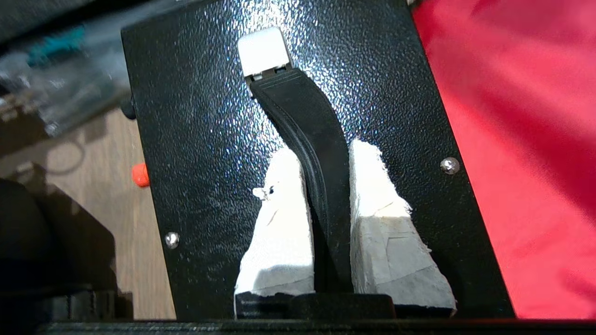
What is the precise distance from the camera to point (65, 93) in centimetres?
55.0

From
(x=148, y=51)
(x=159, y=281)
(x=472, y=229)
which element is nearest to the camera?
(x=472, y=229)

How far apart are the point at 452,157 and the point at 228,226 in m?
0.100

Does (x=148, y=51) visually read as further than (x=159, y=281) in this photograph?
No

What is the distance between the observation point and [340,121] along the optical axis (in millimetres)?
132

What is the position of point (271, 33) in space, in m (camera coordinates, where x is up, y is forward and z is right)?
(0.061, 0.136, -0.013)

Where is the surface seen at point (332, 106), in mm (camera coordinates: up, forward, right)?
(26, 129, 14)

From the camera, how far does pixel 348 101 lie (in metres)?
0.133

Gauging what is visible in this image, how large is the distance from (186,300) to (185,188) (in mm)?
49

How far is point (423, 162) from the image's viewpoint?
127 millimetres

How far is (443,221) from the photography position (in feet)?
0.406

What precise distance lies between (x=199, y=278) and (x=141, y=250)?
0.426 metres

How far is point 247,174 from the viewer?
5.28 inches

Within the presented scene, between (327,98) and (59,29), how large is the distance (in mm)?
600

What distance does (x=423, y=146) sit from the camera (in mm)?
128

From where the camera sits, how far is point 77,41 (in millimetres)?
516

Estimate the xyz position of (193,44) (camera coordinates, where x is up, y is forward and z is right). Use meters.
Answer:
(0.060, 0.147, -0.052)

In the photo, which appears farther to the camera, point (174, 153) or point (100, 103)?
point (100, 103)

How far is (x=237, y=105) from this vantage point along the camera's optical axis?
0.140 meters

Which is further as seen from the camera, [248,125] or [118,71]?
[118,71]

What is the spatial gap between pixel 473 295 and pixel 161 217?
0.137m

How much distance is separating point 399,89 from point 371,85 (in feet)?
0.039

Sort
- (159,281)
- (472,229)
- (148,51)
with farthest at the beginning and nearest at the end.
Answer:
(159,281) > (148,51) > (472,229)
